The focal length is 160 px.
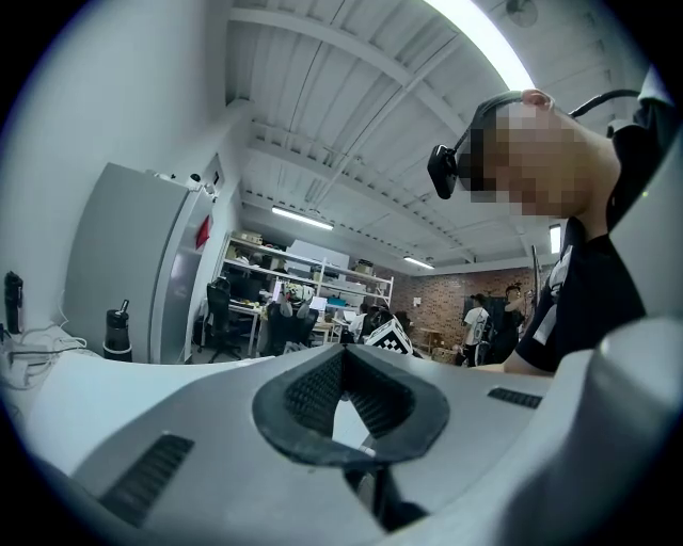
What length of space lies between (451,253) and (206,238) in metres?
4.945

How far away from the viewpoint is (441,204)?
7.457 feet

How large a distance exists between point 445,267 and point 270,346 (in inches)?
191.02

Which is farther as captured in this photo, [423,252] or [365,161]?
[423,252]

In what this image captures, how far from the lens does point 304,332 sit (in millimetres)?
1585

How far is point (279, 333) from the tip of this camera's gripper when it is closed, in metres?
1.621

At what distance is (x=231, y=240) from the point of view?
2.664 metres

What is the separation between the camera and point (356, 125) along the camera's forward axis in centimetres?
137.6

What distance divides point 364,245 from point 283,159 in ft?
10.001

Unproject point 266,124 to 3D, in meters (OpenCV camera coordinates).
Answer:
(-0.889, -1.678, 1.413)

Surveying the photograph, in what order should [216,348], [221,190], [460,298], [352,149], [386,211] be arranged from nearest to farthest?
[221,190] → [352,149] → [216,348] → [386,211] → [460,298]

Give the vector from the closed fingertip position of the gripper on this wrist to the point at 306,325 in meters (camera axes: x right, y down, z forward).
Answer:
(-0.371, 0.563, 1.475)

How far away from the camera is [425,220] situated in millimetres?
2833

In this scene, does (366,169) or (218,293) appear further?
(366,169)

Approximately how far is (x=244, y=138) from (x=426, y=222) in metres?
3.183

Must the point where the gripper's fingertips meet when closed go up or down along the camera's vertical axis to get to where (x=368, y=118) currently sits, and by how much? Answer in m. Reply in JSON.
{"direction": "up", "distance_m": 1.553}

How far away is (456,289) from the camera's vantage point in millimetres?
3991

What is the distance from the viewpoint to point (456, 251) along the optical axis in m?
3.475

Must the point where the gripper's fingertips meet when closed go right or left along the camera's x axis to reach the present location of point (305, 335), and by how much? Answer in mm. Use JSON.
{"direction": "left", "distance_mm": 390}

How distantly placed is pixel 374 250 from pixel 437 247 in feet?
5.612

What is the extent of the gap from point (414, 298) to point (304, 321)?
4485 mm

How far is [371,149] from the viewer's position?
166.1cm

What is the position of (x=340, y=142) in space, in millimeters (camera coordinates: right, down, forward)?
(-11, -1483, 1637)

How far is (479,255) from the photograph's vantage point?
11.699 feet

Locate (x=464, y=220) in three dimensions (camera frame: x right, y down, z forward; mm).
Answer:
(2239, -844, 2453)

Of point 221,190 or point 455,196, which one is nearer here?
point 221,190

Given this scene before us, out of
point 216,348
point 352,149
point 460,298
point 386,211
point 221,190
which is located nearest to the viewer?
point 221,190
